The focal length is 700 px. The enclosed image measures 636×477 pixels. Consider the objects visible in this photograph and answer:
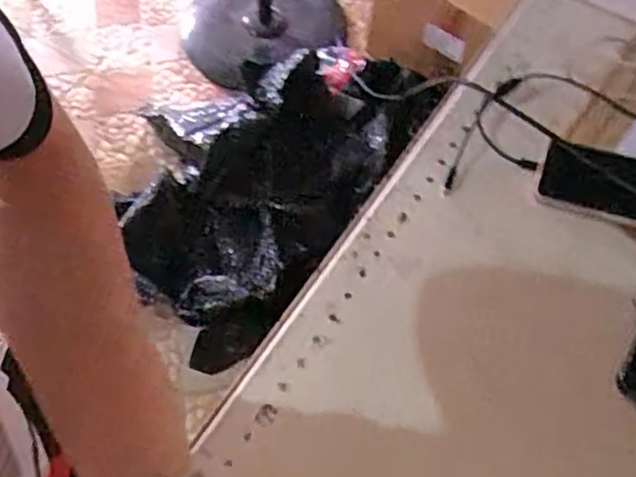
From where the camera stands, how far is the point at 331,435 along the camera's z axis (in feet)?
1.893

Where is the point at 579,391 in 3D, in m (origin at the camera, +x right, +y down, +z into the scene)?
(0.219, 0.128, 0.594)

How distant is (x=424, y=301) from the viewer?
0.635 m

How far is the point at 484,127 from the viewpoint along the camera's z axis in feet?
2.358

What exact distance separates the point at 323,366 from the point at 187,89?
4.274 feet

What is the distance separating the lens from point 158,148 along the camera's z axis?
164.2 cm

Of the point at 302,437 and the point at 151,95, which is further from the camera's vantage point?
the point at 151,95

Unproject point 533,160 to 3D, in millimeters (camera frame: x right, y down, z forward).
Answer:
(216, -78, 703)

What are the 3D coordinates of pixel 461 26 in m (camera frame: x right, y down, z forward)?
(0.323, -0.479, 1.567)

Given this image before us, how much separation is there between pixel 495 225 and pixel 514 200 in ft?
0.113

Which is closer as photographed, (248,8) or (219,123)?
(219,123)

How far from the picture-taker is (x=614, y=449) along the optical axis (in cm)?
56.8

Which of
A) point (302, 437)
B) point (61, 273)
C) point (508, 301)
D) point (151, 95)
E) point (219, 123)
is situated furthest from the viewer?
point (151, 95)

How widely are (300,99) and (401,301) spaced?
0.981 m

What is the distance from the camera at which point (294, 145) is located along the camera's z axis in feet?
4.888

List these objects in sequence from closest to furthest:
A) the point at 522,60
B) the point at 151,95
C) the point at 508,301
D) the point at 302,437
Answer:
the point at 302,437 < the point at 508,301 < the point at 522,60 < the point at 151,95

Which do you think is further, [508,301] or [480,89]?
[480,89]

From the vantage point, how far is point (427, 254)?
658mm

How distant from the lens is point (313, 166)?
150.3cm

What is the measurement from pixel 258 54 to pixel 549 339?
1377 mm

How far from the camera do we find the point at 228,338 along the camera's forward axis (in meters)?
1.333

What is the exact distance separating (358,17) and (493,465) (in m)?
1.546

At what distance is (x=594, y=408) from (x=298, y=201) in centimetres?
96.1
